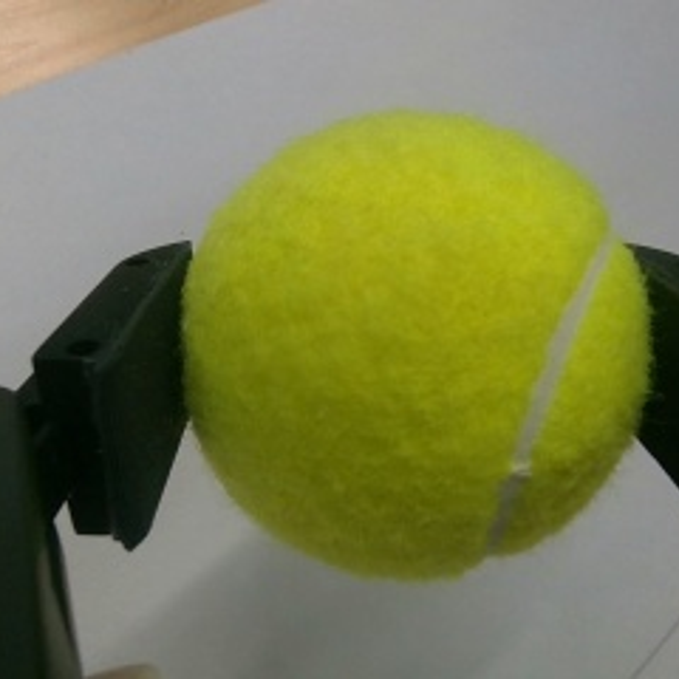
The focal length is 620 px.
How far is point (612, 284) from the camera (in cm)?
8.0
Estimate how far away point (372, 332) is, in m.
0.074
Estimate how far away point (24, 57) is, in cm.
28.7
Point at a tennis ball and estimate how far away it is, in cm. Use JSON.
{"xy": [417, 318], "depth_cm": 7.3}
